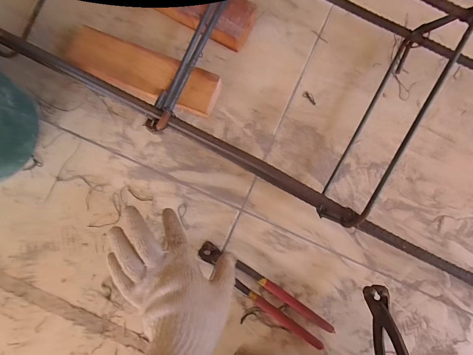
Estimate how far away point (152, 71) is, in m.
0.402
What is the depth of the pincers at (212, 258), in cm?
41.5
